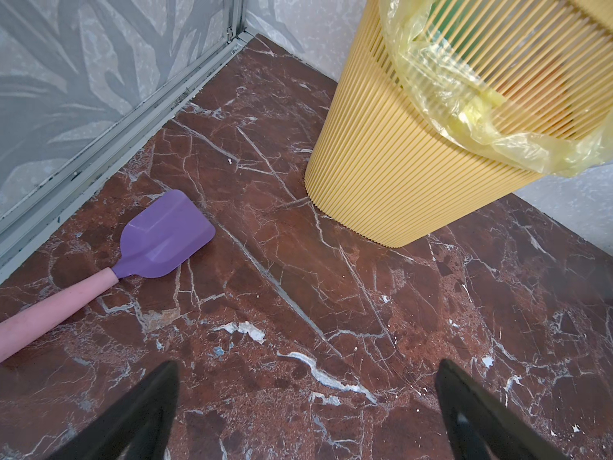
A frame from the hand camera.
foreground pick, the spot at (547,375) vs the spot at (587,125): the spot at (587,125)
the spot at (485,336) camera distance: 37.9 centimetres
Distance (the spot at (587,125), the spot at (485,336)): 31.4 centimetres
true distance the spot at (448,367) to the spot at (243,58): 52.3 centimetres
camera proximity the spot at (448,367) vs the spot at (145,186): the spot at (448,367)
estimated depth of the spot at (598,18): 12.3 centimetres
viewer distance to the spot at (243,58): 46.0 centimetres
